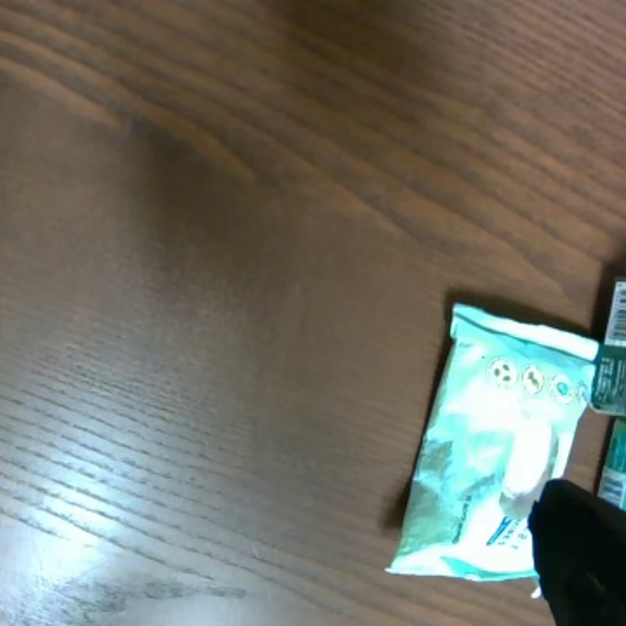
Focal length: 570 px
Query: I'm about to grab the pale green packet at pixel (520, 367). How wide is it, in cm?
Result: 5.9cm.
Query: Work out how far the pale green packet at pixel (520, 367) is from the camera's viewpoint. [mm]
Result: 245mm.
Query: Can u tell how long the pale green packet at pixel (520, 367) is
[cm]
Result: 11.6cm.
